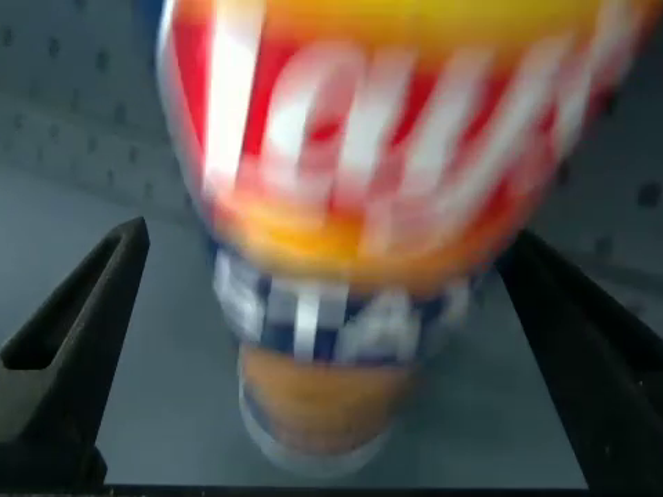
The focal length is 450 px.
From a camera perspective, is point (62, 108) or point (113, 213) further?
point (113, 213)

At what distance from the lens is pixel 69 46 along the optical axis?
179 mm

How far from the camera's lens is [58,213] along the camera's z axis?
0.276 m

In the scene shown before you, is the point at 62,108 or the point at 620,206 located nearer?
the point at 620,206

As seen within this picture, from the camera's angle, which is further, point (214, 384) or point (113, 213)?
point (113, 213)

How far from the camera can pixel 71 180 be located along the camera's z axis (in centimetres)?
27.1

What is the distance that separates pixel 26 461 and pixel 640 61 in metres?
0.151

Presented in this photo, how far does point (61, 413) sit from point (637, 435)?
9.4 cm

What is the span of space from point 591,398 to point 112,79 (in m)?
0.202

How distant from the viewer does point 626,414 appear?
0.257ft

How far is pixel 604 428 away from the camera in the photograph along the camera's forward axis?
84 millimetres

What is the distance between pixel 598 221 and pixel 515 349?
0.346 feet

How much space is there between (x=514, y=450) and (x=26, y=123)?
0.300 metres

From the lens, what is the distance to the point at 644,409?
0.075 m

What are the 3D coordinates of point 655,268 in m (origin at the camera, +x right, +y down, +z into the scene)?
(0.112, 0.007, 0.165)

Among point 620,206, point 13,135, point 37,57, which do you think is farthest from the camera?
point 13,135

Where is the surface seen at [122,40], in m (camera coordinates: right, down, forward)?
(-0.082, -0.081, 0.168)

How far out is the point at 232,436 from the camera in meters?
0.206

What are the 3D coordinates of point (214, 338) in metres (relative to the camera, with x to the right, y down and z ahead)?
(-0.062, 0.048, 0.236)

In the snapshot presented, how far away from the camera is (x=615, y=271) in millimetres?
172

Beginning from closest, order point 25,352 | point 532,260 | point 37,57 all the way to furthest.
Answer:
point 25,352
point 532,260
point 37,57

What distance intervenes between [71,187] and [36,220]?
0.030 m

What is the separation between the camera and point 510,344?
0.804 ft
